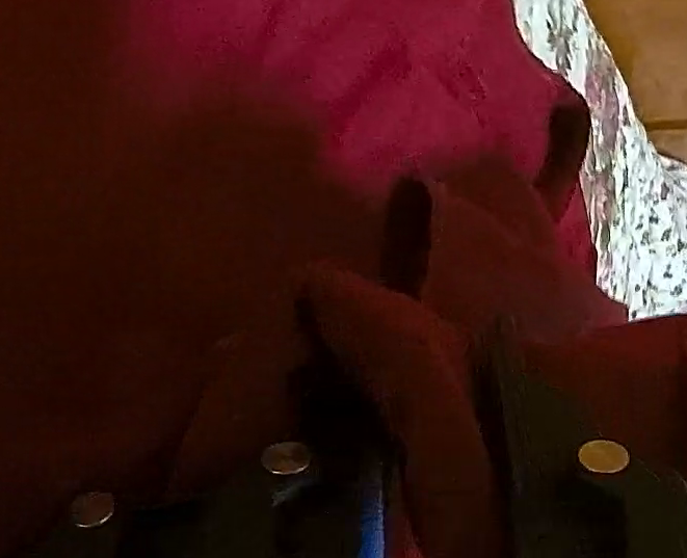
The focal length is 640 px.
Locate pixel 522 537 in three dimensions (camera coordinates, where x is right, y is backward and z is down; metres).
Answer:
(0.020, -0.070, 0.031)

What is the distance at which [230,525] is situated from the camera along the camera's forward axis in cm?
7.2

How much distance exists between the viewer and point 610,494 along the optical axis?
70mm

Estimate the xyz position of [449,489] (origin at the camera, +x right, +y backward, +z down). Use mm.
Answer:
(14, -85, 30)

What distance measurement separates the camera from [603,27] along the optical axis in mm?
656

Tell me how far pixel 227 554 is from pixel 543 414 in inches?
1.89

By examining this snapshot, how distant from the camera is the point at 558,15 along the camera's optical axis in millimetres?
414

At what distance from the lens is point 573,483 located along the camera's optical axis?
74 millimetres

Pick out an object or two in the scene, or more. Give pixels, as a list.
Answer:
- dark red garment [81,107]

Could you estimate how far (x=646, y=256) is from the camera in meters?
0.967

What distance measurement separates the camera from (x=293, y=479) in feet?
0.266

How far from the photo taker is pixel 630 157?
0.755 meters
